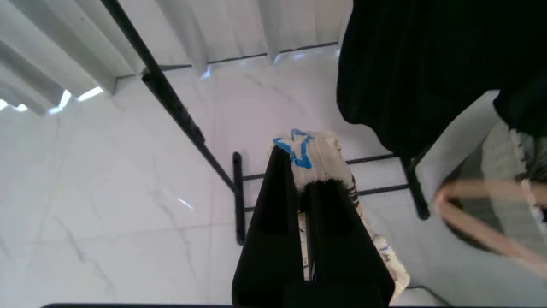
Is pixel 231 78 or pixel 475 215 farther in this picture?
pixel 231 78

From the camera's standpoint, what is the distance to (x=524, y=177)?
0.640 meters

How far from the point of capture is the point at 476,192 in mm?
813

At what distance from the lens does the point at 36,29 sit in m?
1.183

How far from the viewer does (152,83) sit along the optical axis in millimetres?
552

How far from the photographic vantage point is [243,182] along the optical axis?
1.231 metres

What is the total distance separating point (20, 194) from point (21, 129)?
0.416 metres

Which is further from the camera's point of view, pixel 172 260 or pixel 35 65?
pixel 35 65

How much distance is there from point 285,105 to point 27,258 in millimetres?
1352

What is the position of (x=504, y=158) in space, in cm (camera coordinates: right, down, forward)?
(59.3, 0.9, 70.2)

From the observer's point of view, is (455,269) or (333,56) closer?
(455,269)

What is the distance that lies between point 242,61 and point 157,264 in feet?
3.631

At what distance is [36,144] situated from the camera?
148.3cm

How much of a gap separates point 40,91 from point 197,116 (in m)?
0.866

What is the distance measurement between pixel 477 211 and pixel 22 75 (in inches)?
79.99

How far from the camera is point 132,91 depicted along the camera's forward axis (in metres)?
1.556

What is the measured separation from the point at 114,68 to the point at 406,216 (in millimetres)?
1643

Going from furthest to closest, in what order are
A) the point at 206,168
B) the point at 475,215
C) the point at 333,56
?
the point at 333,56, the point at 206,168, the point at 475,215

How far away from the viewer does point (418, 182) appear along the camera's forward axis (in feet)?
3.616

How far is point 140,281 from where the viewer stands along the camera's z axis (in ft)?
3.614

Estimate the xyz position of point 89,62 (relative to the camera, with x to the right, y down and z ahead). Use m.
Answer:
(-0.948, -0.478, 1.420)

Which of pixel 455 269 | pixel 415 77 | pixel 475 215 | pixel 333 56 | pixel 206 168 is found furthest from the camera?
pixel 333 56

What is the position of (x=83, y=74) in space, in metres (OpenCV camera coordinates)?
(-1.006, -0.428, 1.459)
